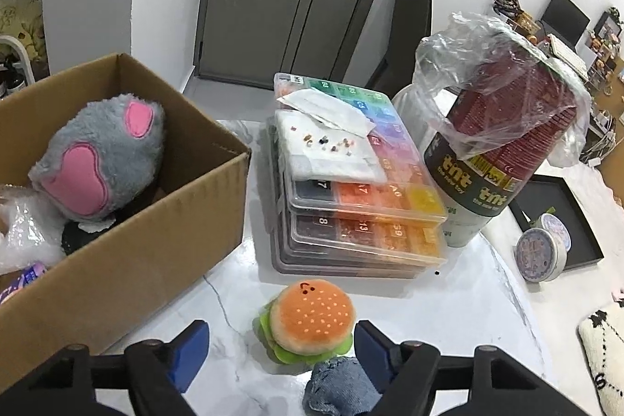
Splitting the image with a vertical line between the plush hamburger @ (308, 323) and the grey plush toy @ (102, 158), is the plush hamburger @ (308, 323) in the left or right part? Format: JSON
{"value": "right"}
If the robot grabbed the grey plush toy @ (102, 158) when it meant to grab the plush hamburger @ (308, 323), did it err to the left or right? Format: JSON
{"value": "left"}
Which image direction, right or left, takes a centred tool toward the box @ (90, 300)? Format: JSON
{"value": "left"}
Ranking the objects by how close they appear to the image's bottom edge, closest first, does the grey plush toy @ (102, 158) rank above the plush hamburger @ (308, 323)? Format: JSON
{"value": "no"}
